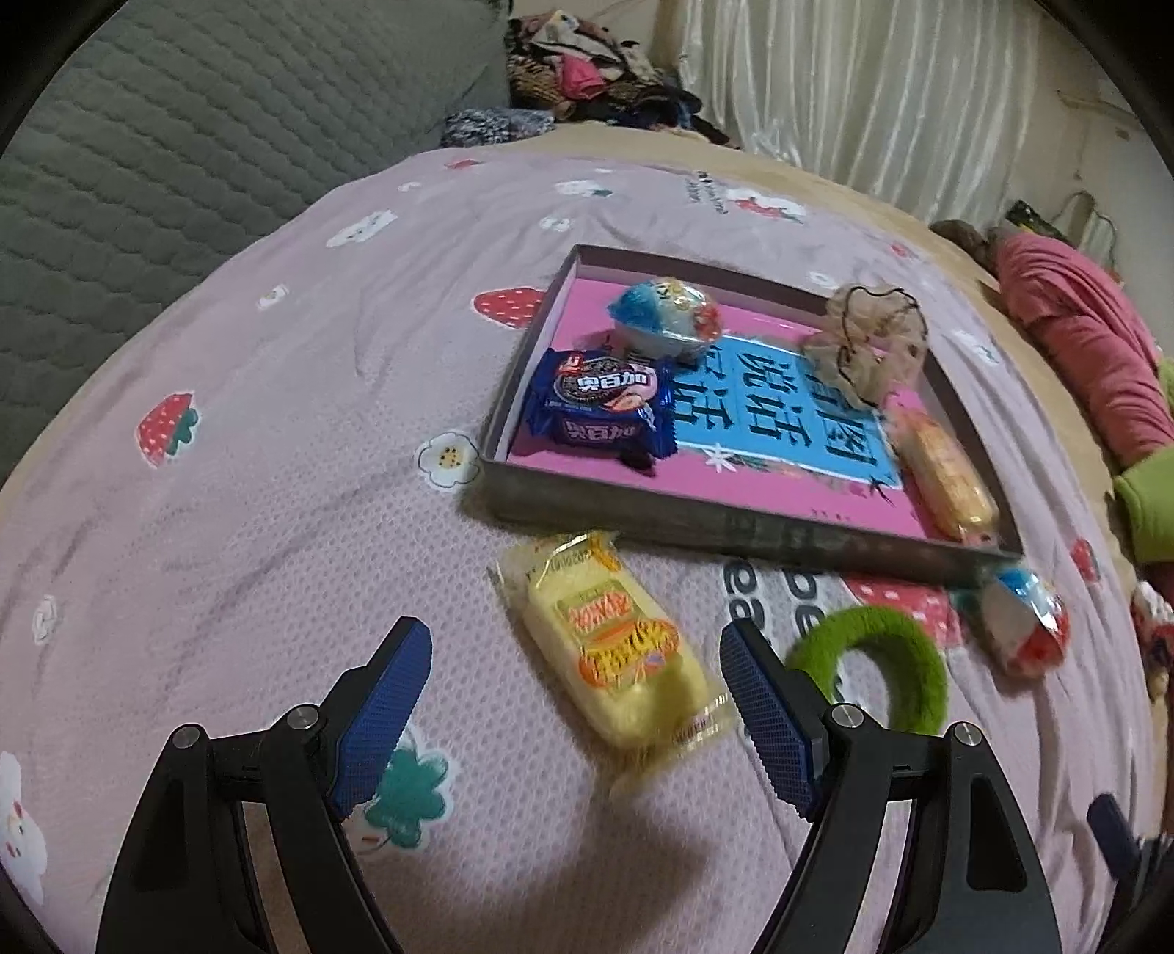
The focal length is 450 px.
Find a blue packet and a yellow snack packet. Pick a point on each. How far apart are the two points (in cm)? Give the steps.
Blue packet: pixel (588, 398), depth ≈ 21.0 cm
Yellow snack packet: pixel (625, 664), depth ≈ 13.8 cm
Gap across the image ≈ 10.1 cm
Depth gap = 21.0 − 13.8 = 7.2 cm
Total distance = √(gap across the image² + depth gap²) = √(10.1² + 7.2²) = 12.4 cm
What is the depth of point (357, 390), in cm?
23.3
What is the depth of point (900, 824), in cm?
10.9
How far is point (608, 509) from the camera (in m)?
0.19
